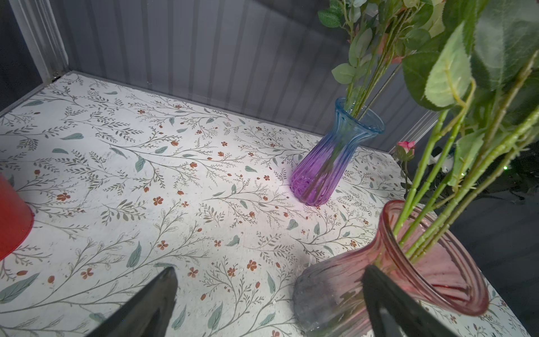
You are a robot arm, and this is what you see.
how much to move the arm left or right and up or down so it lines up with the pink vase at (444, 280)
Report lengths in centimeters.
Right 17.1 cm, down 8.5 cm

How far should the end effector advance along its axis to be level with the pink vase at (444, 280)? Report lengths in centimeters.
5.5 cm

